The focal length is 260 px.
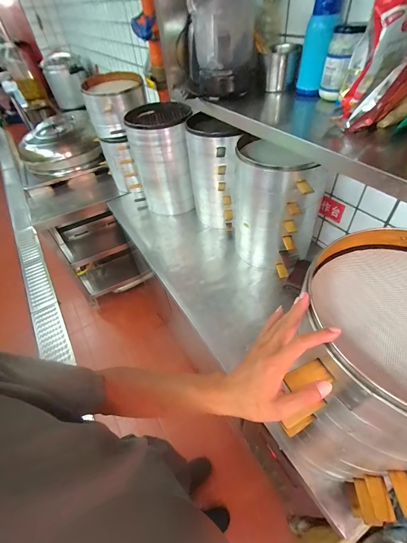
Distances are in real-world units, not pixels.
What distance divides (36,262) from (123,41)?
5.916ft

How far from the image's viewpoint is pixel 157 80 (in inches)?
49.96

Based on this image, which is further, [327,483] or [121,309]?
[121,309]

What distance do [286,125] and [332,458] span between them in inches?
35.95

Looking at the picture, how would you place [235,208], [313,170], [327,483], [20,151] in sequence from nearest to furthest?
[327,483] → [313,170] → [235,208] → [20,151]

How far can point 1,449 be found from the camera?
0.641ft

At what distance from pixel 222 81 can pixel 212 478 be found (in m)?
1.664

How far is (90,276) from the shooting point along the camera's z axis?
1.906 m

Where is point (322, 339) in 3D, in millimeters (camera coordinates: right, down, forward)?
(134, 77, 298)

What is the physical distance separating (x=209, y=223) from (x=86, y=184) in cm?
86.5

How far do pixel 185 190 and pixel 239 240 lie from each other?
1.191 feet

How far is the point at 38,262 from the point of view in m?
2.277

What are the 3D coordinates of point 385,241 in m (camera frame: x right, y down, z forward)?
(0.300, -0.049, 0.433)

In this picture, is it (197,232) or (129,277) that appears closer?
(197,232)

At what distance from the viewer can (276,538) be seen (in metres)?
1.060

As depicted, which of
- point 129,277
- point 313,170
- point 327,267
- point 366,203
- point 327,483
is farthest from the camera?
point 129,277

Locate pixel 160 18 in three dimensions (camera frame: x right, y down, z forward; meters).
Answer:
(-0.136, -0.801, 0.836)

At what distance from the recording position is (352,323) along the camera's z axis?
0.362m

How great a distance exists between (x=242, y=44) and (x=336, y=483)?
3.693 ft

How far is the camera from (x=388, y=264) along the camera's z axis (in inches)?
16.57

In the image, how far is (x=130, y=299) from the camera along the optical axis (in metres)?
1.958

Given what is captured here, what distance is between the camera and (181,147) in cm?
107.6

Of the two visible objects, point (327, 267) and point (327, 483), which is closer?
point (327, 267)
